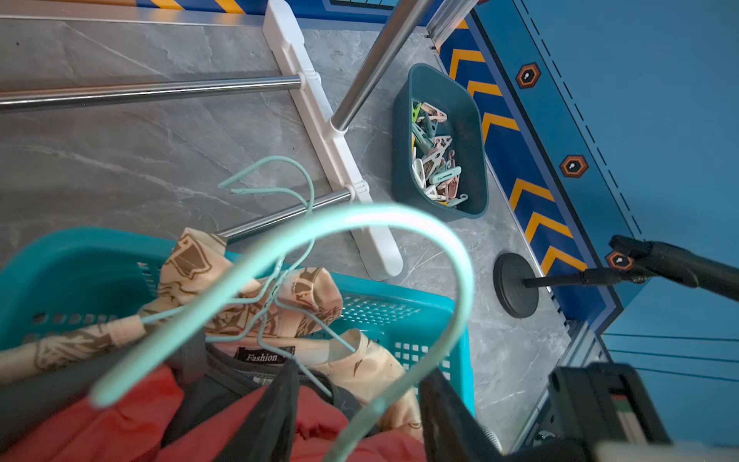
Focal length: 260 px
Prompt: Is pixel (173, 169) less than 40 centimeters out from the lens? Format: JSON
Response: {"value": true}

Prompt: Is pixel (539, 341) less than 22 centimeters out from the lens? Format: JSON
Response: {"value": false}

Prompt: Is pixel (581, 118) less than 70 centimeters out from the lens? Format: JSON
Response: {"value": true}

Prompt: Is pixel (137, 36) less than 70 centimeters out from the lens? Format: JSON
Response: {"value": true}

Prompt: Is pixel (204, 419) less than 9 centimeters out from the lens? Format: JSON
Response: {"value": false}

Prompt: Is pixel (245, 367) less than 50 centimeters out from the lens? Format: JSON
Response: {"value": true}

